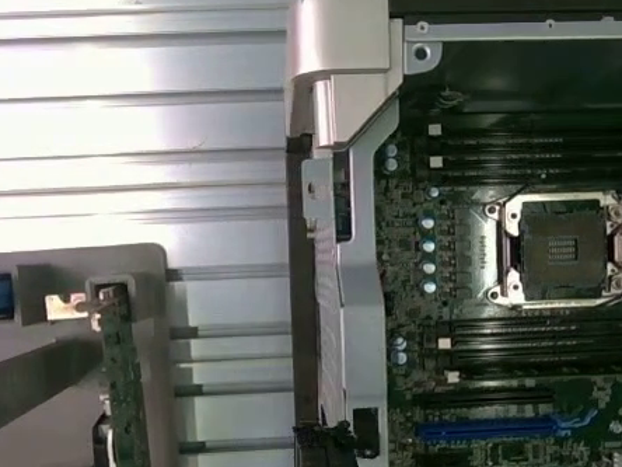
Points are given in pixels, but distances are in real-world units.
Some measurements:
the point at column 545, row 69 ↔ the point at column 196, row 166 distance: 8.6 inches
Distance (the point at column 262, row 413, the point at column 579, row 30): 11.2 inches
Euclidean distance the point at column 84, row 328 to the point at column 275, row 128: 7.3 inches
deeper object, the point at column 545, row 69 vs the point at column 79, row 349: the point at column 79, row 349
nearer of the point at column 196, row 166 and the point at column 579, row 30: the point at column 579, row 30
measured depth of the point at column 84, row 328: 14.2 inches
the point at column 262, row 413 distance from lens: 14.5 inches
